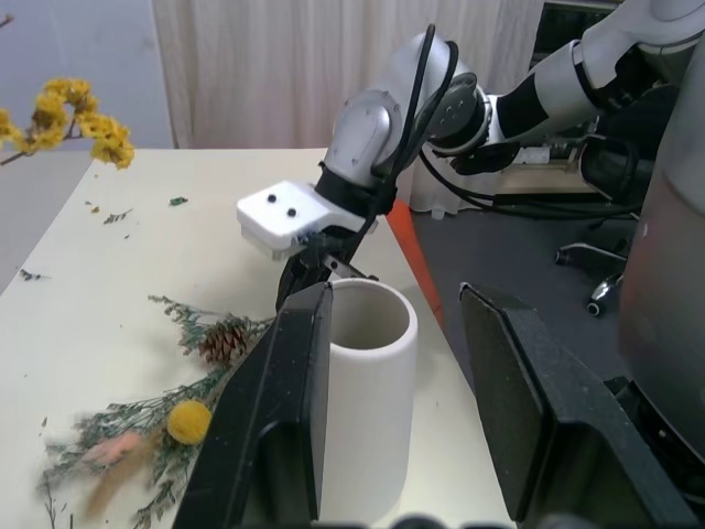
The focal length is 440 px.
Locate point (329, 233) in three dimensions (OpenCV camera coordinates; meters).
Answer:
(-0.017, -0.024, 0.301)

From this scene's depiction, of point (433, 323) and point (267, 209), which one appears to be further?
point (433, 323)

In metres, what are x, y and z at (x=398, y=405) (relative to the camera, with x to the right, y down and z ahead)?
(0.021, 0.067, 0.210)

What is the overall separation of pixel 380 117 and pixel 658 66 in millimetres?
202

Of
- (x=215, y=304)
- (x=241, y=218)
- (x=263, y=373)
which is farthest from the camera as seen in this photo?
(x=215, y=304)

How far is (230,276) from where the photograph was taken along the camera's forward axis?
0.438 metres

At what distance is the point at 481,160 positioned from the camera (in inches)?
16.25

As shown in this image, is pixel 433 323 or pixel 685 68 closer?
pixel 685 68

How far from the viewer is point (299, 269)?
0.317 meters

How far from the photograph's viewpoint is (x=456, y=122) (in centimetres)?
34.8

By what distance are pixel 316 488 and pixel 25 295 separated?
0.439 metres

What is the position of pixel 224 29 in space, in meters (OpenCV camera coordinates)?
(-0.416, -0.764, 1.361)

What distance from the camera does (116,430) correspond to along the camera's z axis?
291 mm

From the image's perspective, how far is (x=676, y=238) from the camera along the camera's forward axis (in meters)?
0.272

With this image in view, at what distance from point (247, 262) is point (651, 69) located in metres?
0.389

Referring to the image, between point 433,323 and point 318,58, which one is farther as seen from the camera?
point 318,58

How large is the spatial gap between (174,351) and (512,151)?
355 mm

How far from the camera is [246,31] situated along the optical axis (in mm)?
1378

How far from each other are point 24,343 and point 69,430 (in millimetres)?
107

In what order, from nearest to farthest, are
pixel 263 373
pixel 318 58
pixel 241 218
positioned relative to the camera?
pixel 263 373 < pixel 241 218 < pixel 318 58

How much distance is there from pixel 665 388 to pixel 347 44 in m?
1.466

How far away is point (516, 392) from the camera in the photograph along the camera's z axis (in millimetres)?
70

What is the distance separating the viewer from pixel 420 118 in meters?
0.299
